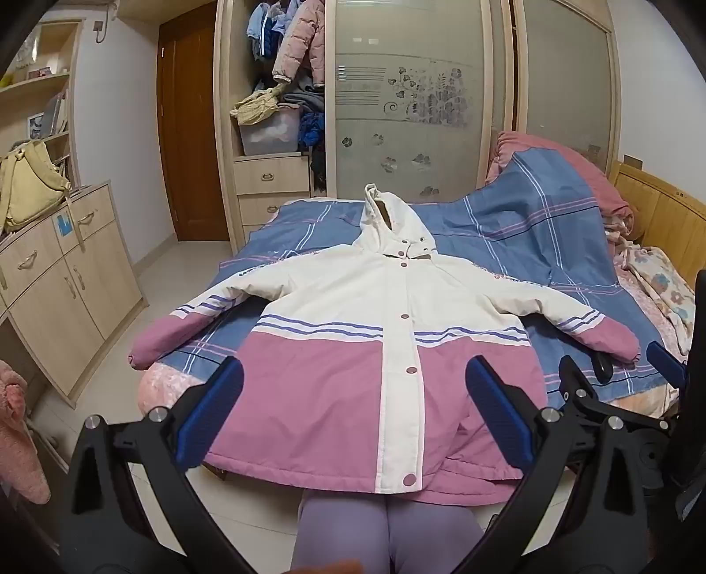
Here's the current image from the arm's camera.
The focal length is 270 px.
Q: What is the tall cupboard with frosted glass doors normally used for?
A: It is normally used for storing clothes and bedding.
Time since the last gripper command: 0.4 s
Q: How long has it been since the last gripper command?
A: 0.4 s
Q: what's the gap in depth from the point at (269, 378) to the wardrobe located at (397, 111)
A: The gap is 73.4 cm.
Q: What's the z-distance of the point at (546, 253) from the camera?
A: It's 75.3 cm away.
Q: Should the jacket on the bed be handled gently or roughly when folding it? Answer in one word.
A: Gently
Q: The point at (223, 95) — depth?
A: Maybe 103.1 cm.
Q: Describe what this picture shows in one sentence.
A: A white and pink hooded jacket is spread out on a bed with a blue cover, in a bedroom with a wardrobe and wooden cabinets, with black and blue gripper parts in the foreground.
